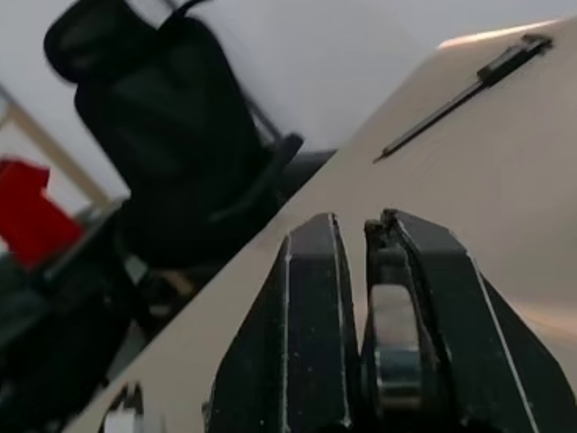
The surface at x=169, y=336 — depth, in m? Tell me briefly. Roughly 0.735 m from the viewpoint.
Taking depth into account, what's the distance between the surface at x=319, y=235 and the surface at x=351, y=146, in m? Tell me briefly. About 0.733 m apart.
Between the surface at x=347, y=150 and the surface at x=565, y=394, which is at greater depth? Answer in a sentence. The farther one is the surface at x=347, y=150.
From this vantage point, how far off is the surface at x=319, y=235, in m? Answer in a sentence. I'd say 0.085 m.
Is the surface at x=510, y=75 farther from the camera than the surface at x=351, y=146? No.
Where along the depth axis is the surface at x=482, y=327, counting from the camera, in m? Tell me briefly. About 0.069 m.
